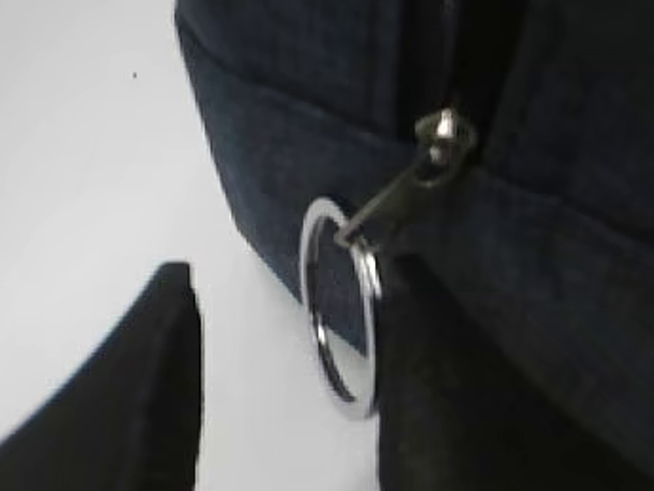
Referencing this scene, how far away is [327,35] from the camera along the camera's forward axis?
0.331 ft

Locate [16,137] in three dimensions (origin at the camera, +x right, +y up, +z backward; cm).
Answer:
(-7.9, 2.7, -23.3)

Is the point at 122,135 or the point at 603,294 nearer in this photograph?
the point at 603,294

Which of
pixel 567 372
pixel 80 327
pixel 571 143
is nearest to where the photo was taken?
pixel 571 143

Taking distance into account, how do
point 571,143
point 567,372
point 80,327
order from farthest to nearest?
1. point 80,327
2. point 567,372
3. point 571,143

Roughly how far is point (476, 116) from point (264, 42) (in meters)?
0.028

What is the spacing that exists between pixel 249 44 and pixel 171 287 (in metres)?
0.031

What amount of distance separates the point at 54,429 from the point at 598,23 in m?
0.059

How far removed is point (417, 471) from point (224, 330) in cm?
10.3

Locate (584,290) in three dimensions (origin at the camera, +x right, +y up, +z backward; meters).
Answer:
(0.030, -0.005, -0.112)

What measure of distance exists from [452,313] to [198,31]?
0.049m

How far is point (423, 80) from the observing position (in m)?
0.098

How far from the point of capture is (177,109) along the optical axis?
23.2 cm

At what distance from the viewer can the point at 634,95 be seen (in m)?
0.085

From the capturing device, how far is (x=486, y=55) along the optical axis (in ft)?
0.306

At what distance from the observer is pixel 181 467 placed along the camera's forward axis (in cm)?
10.6

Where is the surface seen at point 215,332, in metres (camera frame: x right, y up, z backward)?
(-0.023, -0.018, -0.198)

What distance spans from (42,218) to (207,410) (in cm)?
6.5

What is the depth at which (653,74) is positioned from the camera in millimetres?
81

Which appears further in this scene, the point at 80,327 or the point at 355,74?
the point at 80,327

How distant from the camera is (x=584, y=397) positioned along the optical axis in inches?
5.12

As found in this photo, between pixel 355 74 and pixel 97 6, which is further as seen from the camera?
pixel 97 6

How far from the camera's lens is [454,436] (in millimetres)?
84
